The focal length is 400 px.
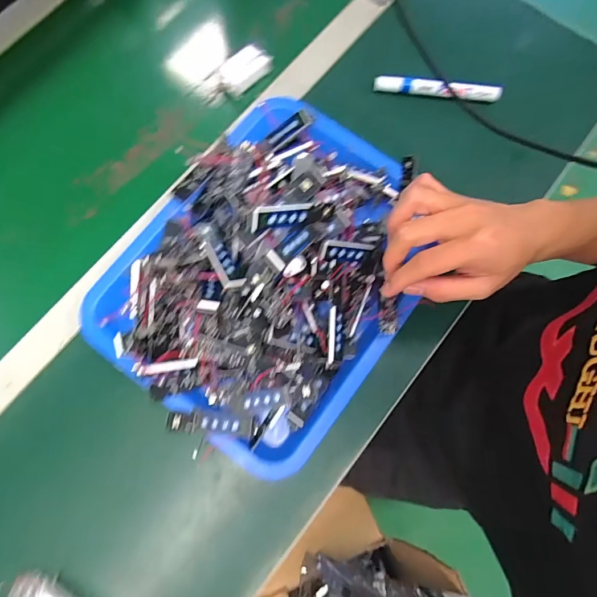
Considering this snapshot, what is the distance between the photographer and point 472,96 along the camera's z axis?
18.70 inches

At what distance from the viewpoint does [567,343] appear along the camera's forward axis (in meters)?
0.330

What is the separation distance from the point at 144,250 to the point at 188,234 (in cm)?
4.7

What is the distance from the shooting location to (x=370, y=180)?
389mm

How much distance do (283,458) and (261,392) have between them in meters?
0.064

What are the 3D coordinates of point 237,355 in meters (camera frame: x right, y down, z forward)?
(-0.054, 0.051, 0.355)

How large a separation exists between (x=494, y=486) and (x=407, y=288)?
224mm

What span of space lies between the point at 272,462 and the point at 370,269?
20.2 centimetres

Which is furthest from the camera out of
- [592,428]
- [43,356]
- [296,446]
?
[43,356]

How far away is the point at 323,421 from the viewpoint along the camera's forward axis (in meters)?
0.372

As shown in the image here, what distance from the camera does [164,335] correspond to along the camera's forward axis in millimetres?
368

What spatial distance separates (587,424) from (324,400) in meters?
0.204

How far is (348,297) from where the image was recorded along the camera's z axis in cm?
39.1

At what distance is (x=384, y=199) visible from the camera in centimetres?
42.6

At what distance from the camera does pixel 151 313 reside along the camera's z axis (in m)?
0.359

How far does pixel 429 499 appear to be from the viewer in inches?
21.11

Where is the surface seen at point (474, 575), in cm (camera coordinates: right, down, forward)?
(36.1, 56.8, 81.4)

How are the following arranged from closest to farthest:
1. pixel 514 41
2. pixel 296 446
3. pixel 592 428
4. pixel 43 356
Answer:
pixel 592 428, pixel 296 446, pixel 43 356, pixel 514 41

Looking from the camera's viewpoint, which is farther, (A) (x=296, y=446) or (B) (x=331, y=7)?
(B) (x=331, y=7)

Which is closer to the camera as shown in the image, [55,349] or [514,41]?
[55,349]

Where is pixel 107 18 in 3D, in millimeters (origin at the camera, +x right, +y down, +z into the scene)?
(-309, -453, 644)

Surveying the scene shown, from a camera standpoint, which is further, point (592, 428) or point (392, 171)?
point (392, 171)

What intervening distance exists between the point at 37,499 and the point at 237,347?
1.083 feet
